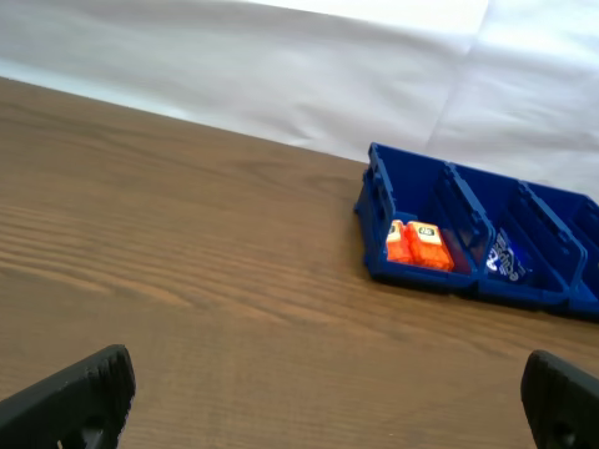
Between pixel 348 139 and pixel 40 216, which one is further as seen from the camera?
pixel 348 139

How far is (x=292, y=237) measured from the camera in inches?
16.56

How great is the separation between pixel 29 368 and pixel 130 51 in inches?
17.92

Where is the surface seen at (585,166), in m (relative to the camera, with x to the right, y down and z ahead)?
(0.452, -0.092, 0.611)

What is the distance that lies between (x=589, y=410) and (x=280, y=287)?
0.297 meters

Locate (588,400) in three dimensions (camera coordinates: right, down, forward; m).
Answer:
(0.051, 0.031, 0.068)

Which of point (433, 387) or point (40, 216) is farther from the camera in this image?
point (40, 216)

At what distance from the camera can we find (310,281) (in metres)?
0.372

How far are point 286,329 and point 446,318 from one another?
0.155 m

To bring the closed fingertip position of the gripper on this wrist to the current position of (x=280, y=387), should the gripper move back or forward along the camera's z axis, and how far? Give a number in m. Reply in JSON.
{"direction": "forward", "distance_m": 0.180}

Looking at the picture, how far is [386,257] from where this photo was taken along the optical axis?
0.367m

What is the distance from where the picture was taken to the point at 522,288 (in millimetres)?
379

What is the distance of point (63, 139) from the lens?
0.483 metres

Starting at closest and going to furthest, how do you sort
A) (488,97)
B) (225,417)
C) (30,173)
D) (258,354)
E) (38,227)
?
(225,417) < (258,354) < (38,227) < (30,173) < (488,97)

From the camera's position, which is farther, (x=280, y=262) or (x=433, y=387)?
(x=280, y=262)

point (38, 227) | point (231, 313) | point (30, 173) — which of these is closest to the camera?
point (231, 313)

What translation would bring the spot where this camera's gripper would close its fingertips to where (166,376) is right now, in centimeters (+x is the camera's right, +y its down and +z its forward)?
(-9.1, 6.2, 16.9)

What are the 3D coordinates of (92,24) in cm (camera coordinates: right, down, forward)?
(-27.3, -26.5, 54.6)

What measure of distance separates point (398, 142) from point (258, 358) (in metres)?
0.417

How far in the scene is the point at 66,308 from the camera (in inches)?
11.49

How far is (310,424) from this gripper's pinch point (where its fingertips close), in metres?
0.186

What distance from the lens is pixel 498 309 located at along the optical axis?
1.303 feet

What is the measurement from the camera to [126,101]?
59.9cm

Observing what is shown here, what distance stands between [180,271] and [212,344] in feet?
0.264

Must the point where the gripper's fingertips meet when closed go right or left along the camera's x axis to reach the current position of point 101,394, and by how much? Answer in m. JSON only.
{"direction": "left", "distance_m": 0.049}

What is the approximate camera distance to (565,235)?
1.276 ft

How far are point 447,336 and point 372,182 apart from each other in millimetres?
173
